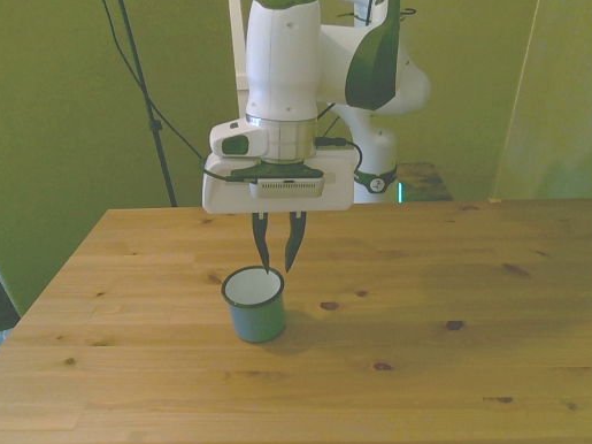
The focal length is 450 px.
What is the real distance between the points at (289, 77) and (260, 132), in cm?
7.0
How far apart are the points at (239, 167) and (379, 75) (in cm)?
20.2
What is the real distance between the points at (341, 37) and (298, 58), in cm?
9.4
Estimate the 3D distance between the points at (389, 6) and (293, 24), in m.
0.183
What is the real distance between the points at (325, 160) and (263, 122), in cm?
9.8
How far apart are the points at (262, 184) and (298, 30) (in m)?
0.185
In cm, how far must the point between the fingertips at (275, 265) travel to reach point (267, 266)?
1.8
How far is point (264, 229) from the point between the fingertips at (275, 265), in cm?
6.6
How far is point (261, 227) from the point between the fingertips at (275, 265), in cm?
7.1
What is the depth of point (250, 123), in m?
0.532
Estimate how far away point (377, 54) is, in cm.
53.2
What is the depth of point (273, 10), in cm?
47.2
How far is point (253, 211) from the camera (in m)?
0.594
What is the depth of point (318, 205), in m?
0.602
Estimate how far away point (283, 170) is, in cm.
57.2
